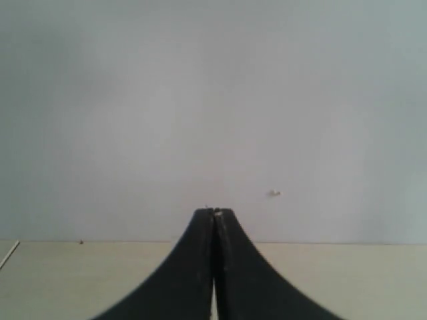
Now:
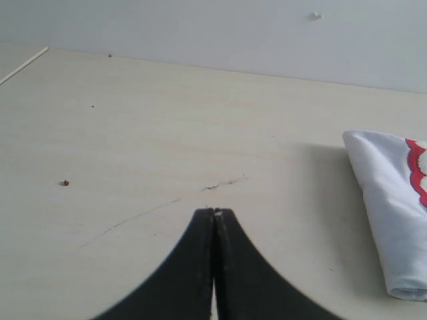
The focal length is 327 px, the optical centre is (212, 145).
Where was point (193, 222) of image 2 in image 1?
on the gripper
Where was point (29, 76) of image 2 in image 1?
out of view
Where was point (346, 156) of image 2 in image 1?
out of view
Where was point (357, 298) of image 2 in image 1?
out of view
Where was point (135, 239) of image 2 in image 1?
out of view
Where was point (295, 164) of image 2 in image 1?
out of view
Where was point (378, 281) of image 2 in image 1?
out of view
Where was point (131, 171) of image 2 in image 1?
out of view
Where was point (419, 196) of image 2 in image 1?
out of view
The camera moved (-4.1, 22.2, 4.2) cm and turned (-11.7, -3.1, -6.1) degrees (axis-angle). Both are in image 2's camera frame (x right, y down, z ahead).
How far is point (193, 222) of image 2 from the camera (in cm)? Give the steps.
Match in image 1: it moves with the camera, so can't triangulate
Estimated depth ≈ 10.3 cm
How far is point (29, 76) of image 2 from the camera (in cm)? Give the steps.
Match in image 1: out of view, so can't triangulate
Estimated depth ≈ 56.1 cm
